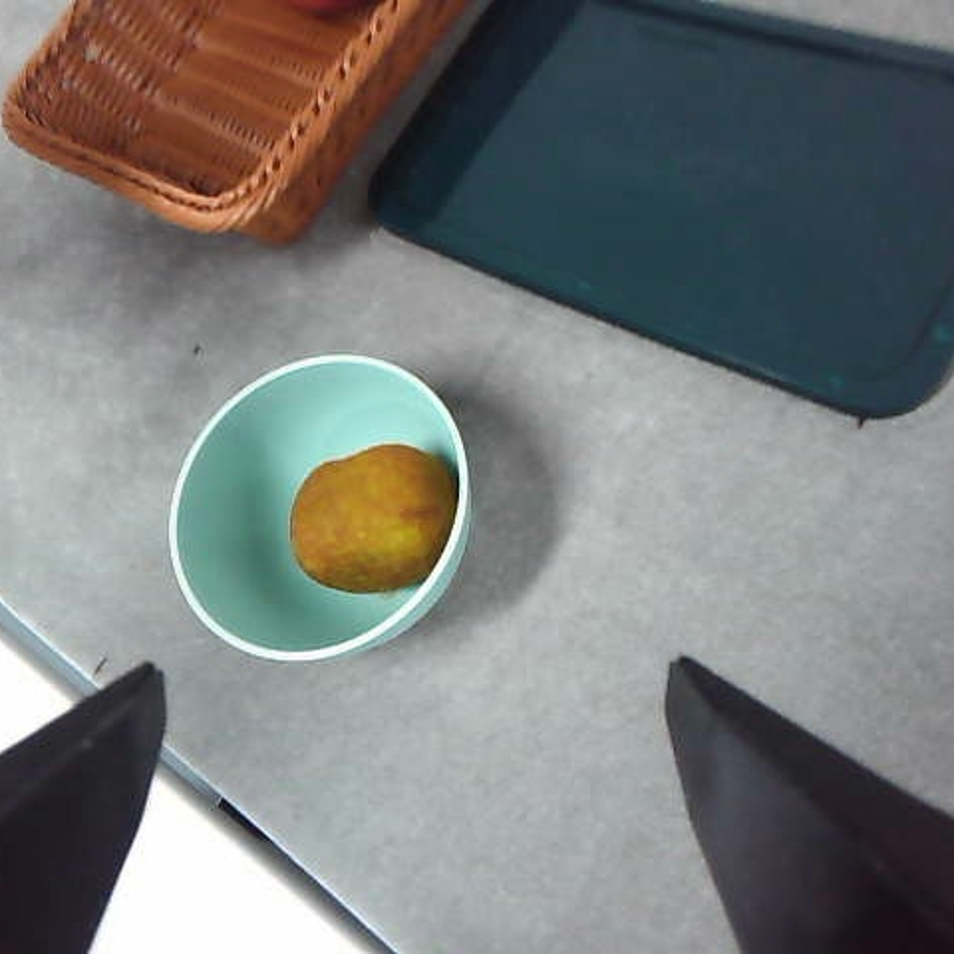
Query: Splitting the photo down the middle, which half would be wrong to throw away if the part of the dark rectangular tray seen at 720,179 is needed, right or left?
Result: right
Query: If the robot turned its wrist camera as little as possible so that the dark rectangular tray seen at 720,179 just slipped out of view, would it turn left or right?
Result: left
Query: In a vertically flipped version of this photo, is the bowl seen at 235,539 on the right or left?
Result: left
